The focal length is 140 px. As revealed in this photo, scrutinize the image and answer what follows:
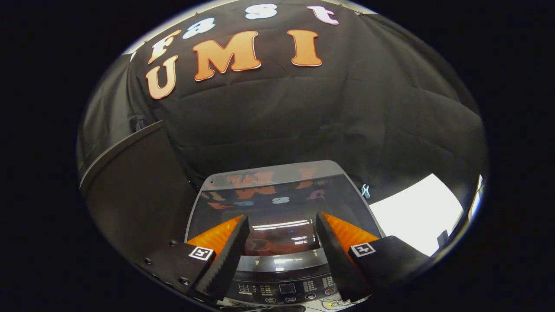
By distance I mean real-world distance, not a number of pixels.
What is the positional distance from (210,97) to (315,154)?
777 mm

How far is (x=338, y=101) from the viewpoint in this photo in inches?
28.59

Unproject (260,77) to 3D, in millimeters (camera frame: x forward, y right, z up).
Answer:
(615, -110, 493)

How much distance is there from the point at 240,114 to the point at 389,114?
1.022m

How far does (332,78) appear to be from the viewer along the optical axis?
640mm

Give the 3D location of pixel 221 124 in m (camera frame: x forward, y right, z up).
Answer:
(0.746, -0.353, 0.228)

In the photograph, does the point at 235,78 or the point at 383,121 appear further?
the point at 383,121

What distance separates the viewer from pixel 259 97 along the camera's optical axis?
0.682m

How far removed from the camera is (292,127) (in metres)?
0.804

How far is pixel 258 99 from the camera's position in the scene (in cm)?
68.8

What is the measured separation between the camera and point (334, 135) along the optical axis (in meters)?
0.856

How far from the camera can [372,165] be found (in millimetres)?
939

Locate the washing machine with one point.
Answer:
(282, 225)

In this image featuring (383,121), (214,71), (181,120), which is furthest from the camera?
(383,121)

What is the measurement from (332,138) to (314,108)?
262 millimetres

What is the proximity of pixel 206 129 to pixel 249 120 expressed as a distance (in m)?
0.283

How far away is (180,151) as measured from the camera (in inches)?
33.55

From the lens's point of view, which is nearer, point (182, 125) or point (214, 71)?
point (214, 71)
